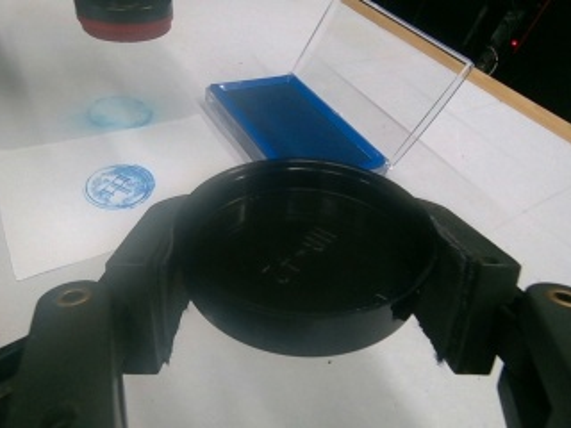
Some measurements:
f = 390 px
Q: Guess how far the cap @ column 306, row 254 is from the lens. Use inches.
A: 4.2 in
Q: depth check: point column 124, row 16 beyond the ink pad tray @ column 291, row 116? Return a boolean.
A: False
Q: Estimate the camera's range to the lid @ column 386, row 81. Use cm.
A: 30.5 cm
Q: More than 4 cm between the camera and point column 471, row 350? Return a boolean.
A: True
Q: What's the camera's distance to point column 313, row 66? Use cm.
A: 35.1 cm
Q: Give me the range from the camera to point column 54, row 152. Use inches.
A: 9.9 in
